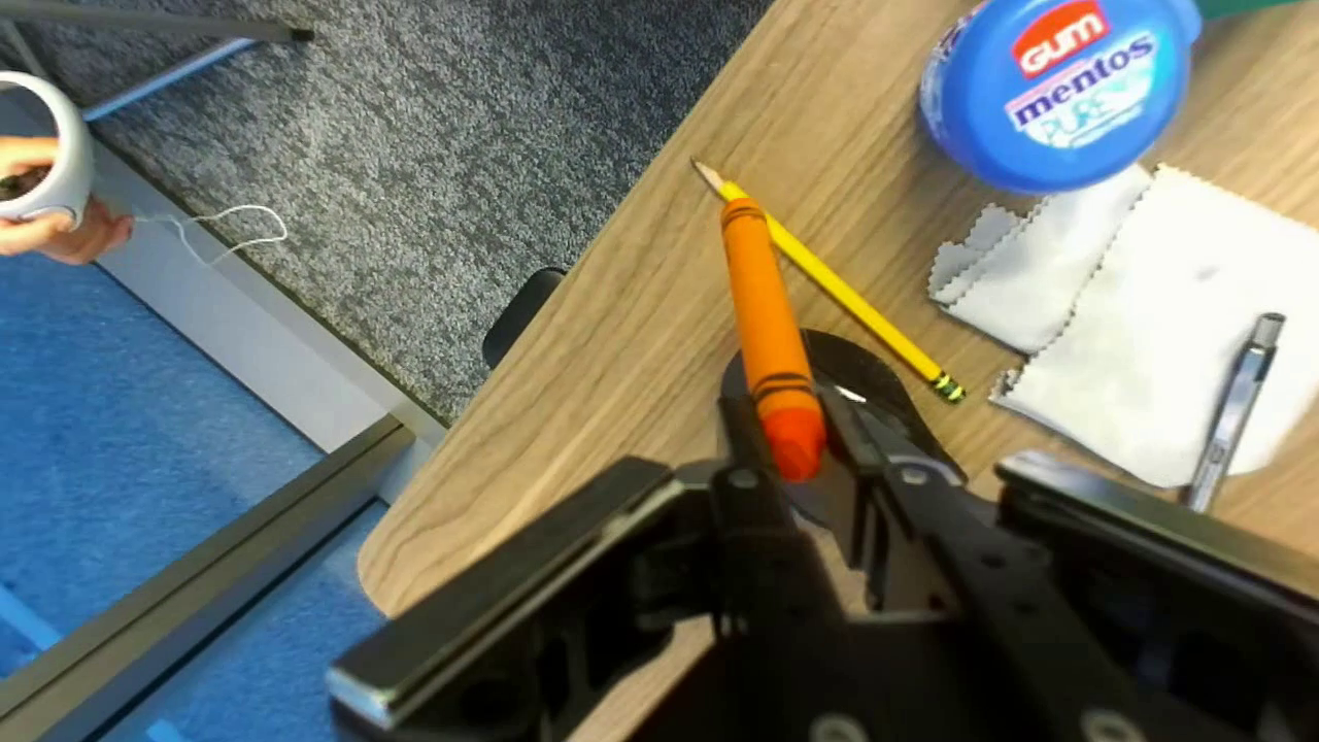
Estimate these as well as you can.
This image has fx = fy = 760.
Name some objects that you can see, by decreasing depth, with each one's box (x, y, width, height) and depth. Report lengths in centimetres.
yellow pencil: [691, 159, 275, 244]; 31.0 cm
black round object: [720, 330, 245, 197]; 30.7 cm
white cloth: [932, 166, 218, 187]; 29.6 cm
white cloth: [991, 167, 328, 320]; 29.2 cm
silver pen: [1186, 313, 99, 200]; 27.5 cm

